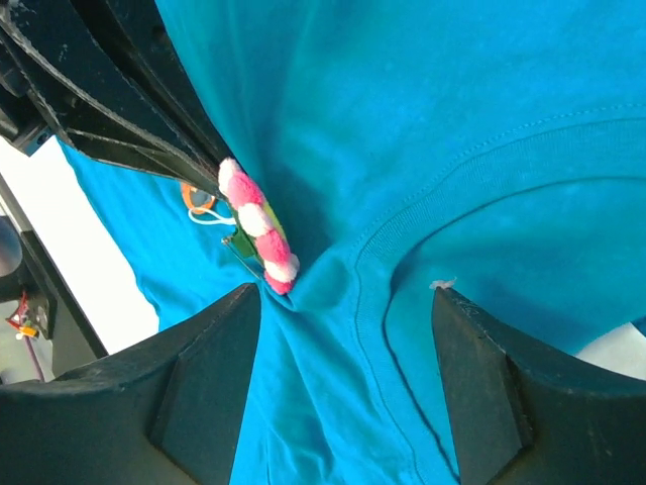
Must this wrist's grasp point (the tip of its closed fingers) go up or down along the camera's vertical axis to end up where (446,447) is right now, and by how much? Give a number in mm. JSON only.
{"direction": "down", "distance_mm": 67}

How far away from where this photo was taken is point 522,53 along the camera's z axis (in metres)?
0.137

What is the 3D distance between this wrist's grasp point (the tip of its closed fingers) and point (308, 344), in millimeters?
82

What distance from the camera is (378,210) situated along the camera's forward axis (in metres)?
0.186

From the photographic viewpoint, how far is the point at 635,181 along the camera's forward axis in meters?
0.120

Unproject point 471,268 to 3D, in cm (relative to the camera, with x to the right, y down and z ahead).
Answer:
(5.5, 1.0, 15.9)

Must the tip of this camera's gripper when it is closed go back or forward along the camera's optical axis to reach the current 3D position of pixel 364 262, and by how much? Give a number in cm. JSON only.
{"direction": "forward", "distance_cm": 4.3}

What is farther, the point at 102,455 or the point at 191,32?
the point at 191,32

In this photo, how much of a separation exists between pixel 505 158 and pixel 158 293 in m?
0.269

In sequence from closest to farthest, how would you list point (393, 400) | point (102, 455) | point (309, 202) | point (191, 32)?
point (102, 455)
point (393, 400)
point (309, 202)
point (191, 32)

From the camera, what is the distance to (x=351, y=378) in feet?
0.693

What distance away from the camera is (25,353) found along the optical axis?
2.293ft

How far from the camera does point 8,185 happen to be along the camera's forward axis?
0.617 metres

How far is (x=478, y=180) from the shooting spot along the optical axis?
15.3 centimetres

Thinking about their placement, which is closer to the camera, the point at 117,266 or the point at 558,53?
the point at 558,53

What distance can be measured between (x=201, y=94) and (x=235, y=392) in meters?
0.195

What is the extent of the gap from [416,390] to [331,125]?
0.401ft

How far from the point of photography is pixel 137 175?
0.336 m

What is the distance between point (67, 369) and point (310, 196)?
496mm

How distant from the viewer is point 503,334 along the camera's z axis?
96mm

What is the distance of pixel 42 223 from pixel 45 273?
6.4 cm

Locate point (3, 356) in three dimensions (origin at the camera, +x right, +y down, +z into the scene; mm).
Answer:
(-580, 207, 831)

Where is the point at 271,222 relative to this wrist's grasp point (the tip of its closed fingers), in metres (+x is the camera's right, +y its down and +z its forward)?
(-0.030, -0.027, 0.048)

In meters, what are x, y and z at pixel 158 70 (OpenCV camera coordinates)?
(-0.067, -0.071, 0.184)

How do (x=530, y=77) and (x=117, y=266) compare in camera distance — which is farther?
(x=117, y=266)

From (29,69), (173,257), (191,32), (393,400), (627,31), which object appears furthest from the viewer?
(173,257)
